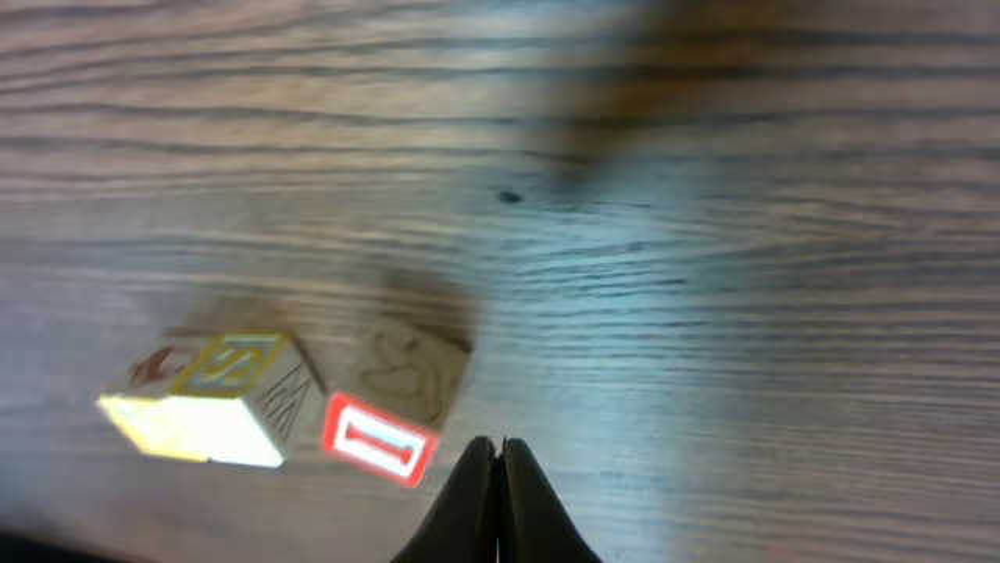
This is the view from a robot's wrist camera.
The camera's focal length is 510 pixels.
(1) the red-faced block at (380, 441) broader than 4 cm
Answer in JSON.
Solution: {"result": false}
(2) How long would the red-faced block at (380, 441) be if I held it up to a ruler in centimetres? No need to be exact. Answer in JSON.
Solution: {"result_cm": 4}
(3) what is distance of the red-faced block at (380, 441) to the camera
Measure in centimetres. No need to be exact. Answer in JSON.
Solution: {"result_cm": 13}
